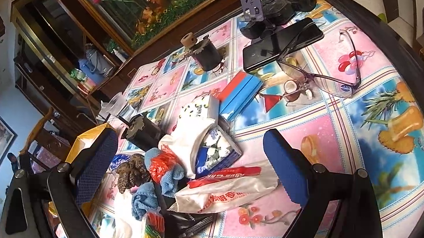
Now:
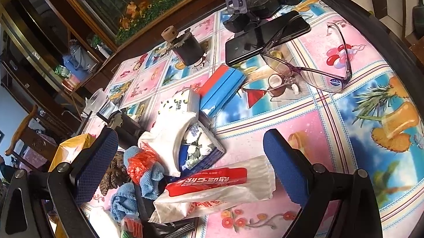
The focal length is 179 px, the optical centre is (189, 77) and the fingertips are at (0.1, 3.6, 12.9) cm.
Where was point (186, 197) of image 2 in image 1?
[204, 189]
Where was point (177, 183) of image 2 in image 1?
[196, 179]
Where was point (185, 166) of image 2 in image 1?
[204, 167]
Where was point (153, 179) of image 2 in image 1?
[174, 178]
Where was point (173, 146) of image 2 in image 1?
[192, 149]
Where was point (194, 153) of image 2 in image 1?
[213, 155]
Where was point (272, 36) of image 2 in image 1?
[287, 43]
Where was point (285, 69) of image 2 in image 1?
[300, 75]
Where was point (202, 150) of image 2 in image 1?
[221, 152]
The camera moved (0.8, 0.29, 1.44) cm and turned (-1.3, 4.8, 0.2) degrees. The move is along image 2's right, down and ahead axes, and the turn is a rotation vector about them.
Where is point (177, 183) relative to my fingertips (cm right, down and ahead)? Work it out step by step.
Match in image 1: (196, 179)
Lens distortion: too large to triangulate
Estimated depth: about 14.9 cm
Right of the camera: about -1.1 cm
Down from the camera: about 10.1 cm
Offset = (right, down, depth) - fingertips = (-1.1, 10.1, 14.9) - (0.1, 3.6, 12.9) = (-1.2, 6.5, 2.0) cm
Between the fingers? no
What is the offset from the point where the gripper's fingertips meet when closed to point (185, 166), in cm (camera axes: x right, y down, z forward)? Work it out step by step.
Match in image 1: (204, 167)
Lens distortion: too large to triangulate
Estimated depth: about 18.3 cm
Right of the camera: about -0.5 cm
Down from the camera: about 9.9 cm
Offset = (right, down, depth) - fingertips = (-0.5, 9.9, 18.3) - (0.1, 3.6, 12.9) = (-0.6, 6.3, 5.4) cm
Between the fingers? no
